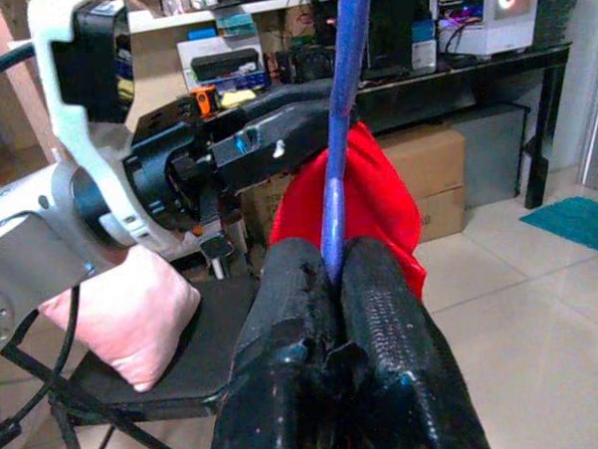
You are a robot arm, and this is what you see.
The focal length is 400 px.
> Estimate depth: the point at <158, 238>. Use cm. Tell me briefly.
18.9 centimetres or so.
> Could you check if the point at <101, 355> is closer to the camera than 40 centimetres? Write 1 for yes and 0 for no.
0
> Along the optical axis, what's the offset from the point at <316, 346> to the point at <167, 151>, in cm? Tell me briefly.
Close to 11.4 centimetres.
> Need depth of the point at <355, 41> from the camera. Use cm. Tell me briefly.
Depth: 7.5 centimetres.
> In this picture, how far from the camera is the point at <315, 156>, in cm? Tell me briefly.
Somewhere near 15.8 centimetres.
